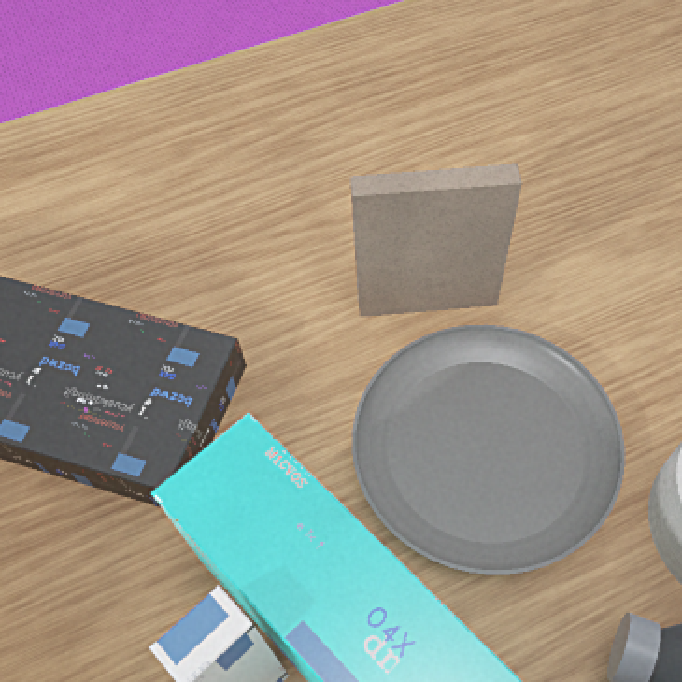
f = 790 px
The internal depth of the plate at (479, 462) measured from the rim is 1.0 centimetres.
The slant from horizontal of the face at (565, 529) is 24°.
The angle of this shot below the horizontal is 58°.
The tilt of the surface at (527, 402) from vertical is 90°.
